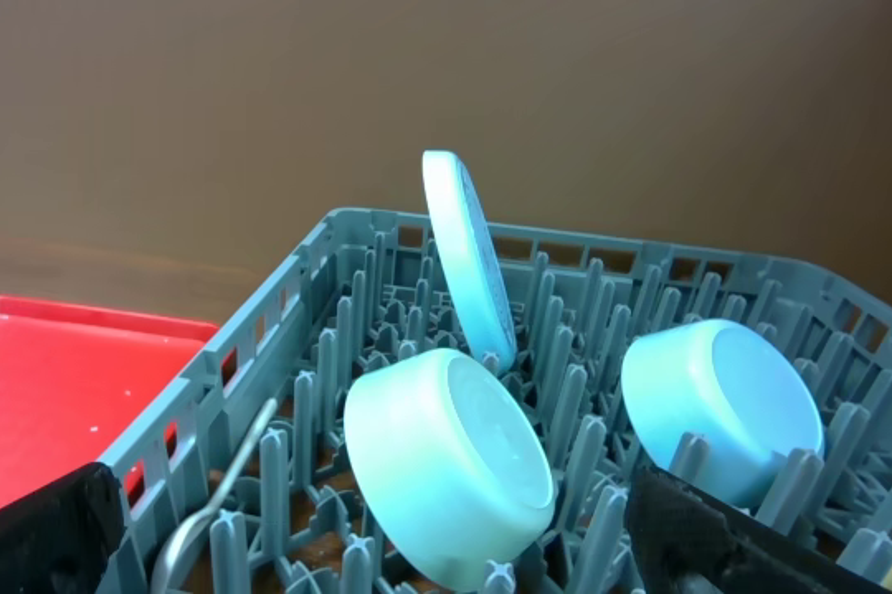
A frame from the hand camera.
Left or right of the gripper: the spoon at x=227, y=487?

left

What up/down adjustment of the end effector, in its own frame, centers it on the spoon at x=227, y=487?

15.8 cm down

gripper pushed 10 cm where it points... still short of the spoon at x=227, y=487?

yes

